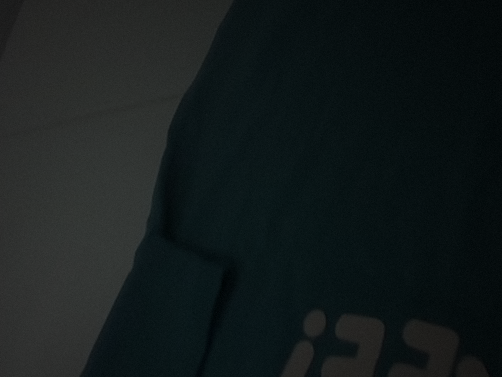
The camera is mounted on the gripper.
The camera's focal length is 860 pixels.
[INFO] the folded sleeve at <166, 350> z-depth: 48 cm
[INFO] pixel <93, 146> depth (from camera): 67 cm
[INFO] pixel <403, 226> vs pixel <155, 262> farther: pixel <155, 262>
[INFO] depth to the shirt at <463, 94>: 41 cm
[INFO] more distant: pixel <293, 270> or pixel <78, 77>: pixel <78, 77>
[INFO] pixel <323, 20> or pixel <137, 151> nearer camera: pixel <323, 20>
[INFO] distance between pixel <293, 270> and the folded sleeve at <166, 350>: 9 cm
